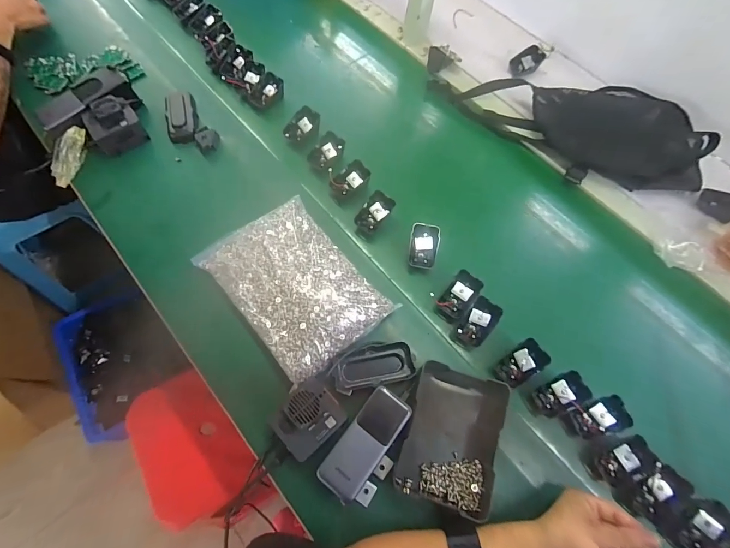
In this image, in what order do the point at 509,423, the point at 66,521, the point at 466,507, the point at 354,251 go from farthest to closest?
the point at 66,521, the point at 354,251, the point at 509,423, the point at 466,507

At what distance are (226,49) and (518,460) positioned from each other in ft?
2.89

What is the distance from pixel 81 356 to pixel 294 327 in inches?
37.19

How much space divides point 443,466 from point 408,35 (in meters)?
0.82

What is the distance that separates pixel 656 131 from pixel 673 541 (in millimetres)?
621

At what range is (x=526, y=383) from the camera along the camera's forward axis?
0.51 m

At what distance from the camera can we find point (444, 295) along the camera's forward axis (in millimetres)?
552

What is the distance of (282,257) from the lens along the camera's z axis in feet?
1.74

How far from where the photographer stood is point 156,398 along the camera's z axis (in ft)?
2.39

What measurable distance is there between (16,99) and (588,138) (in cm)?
105.7

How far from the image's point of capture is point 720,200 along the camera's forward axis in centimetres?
65.5

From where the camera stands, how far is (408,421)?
17.87 inches

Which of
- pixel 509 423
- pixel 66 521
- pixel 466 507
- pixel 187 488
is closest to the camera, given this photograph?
pixel 466 507

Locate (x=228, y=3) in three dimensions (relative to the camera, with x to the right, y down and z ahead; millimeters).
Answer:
(-385, -763, 1028)

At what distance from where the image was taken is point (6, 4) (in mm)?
661

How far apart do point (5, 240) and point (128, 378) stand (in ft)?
1.52

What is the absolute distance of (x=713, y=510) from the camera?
45.0 centimetres

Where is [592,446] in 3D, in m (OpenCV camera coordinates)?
(0.302, 0.229, 0.484)

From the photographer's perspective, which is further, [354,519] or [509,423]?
[509,423]

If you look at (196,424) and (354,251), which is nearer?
(354,251)

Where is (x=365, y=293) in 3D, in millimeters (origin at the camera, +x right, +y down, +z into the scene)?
(1, 28, 516)

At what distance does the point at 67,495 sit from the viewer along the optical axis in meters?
1.06

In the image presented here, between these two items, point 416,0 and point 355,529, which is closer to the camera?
point 355,529
